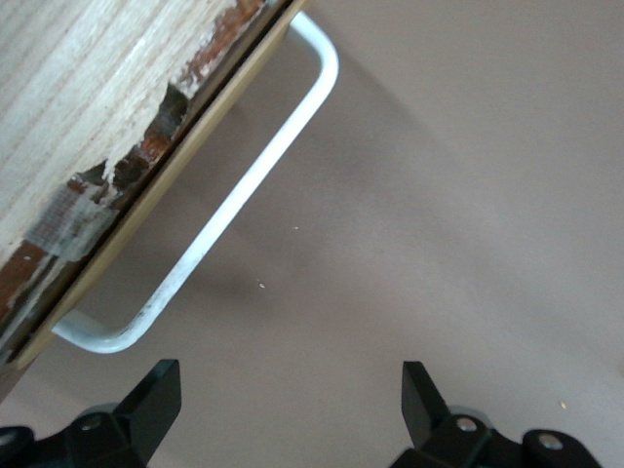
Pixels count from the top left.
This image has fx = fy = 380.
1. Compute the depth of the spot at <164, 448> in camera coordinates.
About 12.3 in
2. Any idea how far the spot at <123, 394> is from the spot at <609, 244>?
About 18.1 in
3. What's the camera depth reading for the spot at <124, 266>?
About 11.7 in
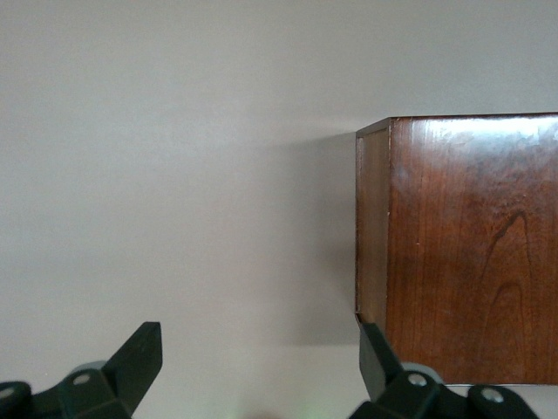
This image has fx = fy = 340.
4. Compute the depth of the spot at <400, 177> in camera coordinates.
About 15.7 in
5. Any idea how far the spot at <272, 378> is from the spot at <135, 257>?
About 14.2 in
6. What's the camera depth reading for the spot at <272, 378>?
About 26.7 in
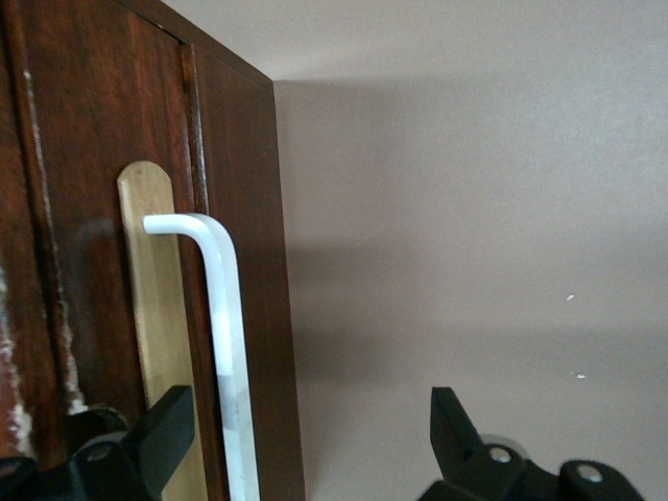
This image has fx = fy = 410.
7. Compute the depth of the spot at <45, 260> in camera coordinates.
About 4.6 in
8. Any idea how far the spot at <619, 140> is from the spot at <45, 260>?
About 11.8 in
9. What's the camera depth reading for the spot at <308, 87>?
About 11.4 in
